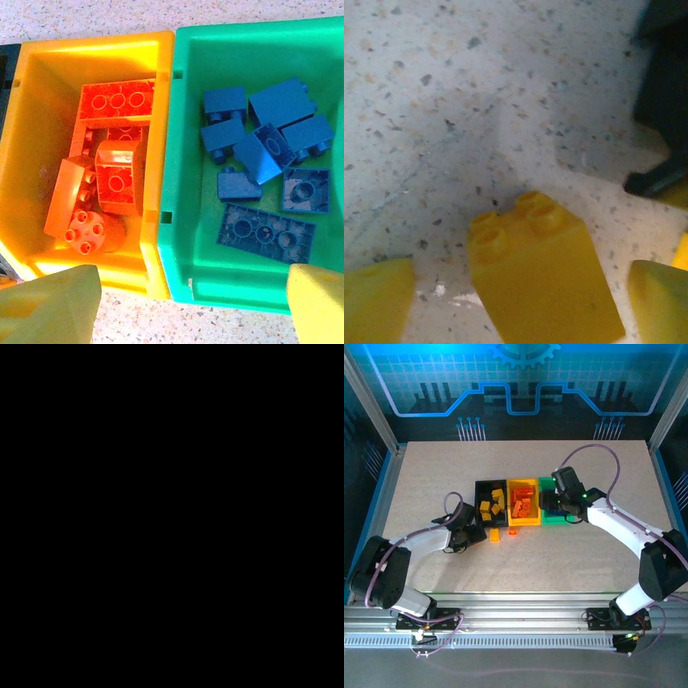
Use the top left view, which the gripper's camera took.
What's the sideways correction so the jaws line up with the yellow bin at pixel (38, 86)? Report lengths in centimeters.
11.7 centimeters left
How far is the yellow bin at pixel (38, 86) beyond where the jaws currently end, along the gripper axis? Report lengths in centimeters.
15.1 centimeters
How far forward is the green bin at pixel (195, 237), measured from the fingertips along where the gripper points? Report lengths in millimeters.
103 millimeters
